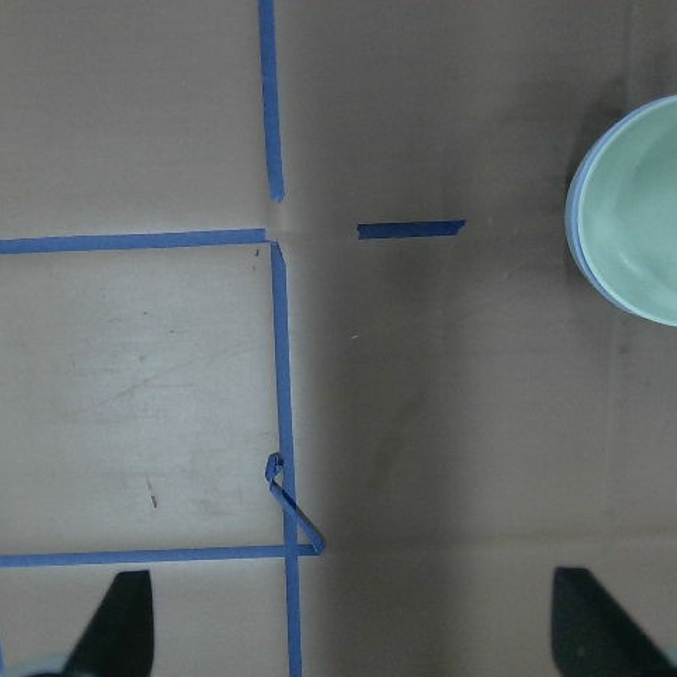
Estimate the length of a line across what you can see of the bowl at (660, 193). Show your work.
Physical size ~ 13.2 cm
Edges: (659, 99), (659, 322)
Apparent size = 322 - 99 = 223 px
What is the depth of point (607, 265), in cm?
43.2
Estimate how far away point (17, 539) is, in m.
0.500
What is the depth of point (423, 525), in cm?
49.6
